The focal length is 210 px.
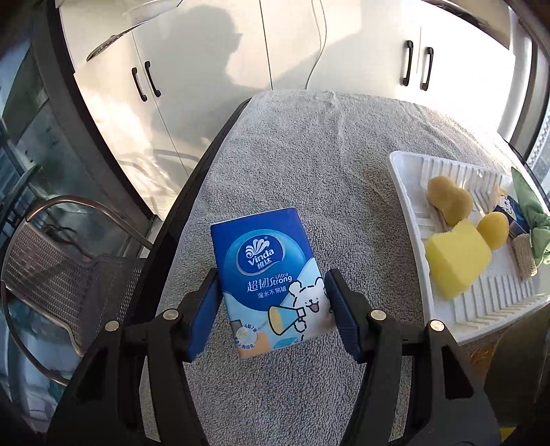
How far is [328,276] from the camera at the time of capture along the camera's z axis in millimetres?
103

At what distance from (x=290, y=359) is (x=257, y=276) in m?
0.07

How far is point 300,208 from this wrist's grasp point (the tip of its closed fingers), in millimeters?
85

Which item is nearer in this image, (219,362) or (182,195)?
(219,362)

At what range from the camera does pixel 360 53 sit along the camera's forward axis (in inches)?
13.88

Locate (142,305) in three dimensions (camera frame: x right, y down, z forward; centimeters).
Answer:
(-12.0, 7.8, 15.7)

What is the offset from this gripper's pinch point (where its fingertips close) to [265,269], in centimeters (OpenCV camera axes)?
(-0.3, -1.1, -3.0)

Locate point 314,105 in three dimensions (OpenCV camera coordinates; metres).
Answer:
(0.074, -0.209, 0.341)

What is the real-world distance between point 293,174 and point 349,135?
4.69 inches

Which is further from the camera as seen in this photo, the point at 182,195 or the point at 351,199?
the point at 182,195

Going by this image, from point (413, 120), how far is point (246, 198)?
34.1 centimetres

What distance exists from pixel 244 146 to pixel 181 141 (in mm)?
517

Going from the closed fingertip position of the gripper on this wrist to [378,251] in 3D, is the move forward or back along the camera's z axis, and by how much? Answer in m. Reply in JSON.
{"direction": "forward", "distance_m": 0.032}

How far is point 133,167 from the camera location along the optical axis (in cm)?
79.9

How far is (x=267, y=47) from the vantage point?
1.259ft

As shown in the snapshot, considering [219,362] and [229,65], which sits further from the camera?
[229,65]

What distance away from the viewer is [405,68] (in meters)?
0.34

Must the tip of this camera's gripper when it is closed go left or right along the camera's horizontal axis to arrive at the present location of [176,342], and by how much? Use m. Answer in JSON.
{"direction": "left", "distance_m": 0.035}

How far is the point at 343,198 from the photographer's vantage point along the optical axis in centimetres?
20.3

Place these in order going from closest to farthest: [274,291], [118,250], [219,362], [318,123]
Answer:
1. [274,291]
2. [219,362]
3. [318,123]
4. [118,250]

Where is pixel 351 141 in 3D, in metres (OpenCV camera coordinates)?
(0.106, -0.106, 0.261)

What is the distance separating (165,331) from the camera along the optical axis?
6.3 cm

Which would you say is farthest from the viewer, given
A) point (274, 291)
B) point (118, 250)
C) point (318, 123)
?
point (118, 250)

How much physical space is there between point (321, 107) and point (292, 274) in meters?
0.34

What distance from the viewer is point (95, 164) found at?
69.6 cm

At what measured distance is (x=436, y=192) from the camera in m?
0.17

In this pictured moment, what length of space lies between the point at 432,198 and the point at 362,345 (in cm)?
18.6
